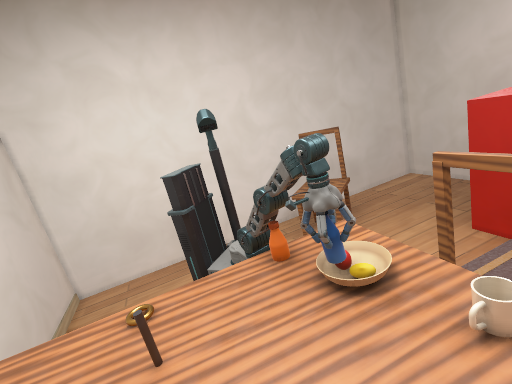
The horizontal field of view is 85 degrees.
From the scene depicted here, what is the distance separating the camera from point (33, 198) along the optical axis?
239.0 centimetres

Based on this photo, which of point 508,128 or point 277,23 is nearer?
point 508,128

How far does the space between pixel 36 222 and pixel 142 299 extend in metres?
1.107

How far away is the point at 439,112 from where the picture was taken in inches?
125.88

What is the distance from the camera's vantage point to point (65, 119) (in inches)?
93.42

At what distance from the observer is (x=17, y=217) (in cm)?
210.6

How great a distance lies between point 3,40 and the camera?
2.150 meters

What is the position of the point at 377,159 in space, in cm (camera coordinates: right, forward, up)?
(157.2, 360.4, 42.0)

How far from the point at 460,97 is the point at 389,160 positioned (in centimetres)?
101.8

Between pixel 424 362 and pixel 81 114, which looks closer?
pixel 424 362

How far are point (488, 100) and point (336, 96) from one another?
160.6cm

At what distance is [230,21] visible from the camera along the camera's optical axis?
2697 millimetres

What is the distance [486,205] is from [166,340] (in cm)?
236.4

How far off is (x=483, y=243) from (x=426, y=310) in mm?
1860

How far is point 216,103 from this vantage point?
2.783m

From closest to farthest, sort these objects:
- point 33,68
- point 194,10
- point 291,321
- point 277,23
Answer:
point 291,321 < point 33,68 < point 194,10 < point 277,23

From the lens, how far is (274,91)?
2970mm

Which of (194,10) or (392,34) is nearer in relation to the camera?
(194,10)

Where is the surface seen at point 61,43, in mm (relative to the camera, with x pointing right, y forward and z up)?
(-1589, 2276, 1213)

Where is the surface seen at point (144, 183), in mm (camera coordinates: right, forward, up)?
(-1072, 2678, 82)

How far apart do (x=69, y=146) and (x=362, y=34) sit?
3284mm

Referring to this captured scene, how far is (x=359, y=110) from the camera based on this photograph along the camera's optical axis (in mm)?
3381

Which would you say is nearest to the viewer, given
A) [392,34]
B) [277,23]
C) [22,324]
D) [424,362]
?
[424,362]
